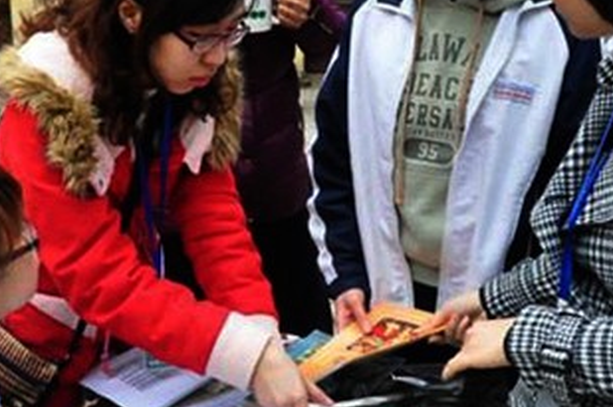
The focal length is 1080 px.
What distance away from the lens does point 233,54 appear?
6.40 feet

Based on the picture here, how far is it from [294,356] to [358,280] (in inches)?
11.9

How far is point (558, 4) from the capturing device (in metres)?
1.28

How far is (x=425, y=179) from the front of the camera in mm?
1954

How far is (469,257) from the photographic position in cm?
192

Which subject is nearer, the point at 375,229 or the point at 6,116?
the point at 6,116

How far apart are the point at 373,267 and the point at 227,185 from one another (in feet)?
1.08

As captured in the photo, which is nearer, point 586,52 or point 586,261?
point 586,261

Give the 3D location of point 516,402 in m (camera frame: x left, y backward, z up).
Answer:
(-0.30, -1.53, -0.28)

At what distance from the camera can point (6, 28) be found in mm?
7537

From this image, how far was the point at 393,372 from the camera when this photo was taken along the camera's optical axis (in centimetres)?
162

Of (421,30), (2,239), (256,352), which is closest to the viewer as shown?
(2,239)

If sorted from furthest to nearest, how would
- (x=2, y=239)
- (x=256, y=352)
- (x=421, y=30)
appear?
1. (x=421, y=30)
2. (x=256, y=352)
3. (x=2, y=239)

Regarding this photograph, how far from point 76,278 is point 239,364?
28cm

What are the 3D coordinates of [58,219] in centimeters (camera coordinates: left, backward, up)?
(37, -160, -2)

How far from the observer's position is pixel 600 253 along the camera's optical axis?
135cm

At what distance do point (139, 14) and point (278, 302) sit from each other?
123cm

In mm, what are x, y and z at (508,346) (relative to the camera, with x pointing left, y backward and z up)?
(-249, -1341, -176)

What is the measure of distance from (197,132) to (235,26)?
0.75 feet

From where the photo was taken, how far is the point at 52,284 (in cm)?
168

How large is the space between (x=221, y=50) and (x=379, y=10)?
17.4 inches

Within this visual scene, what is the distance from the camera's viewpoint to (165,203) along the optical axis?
1.81 meters
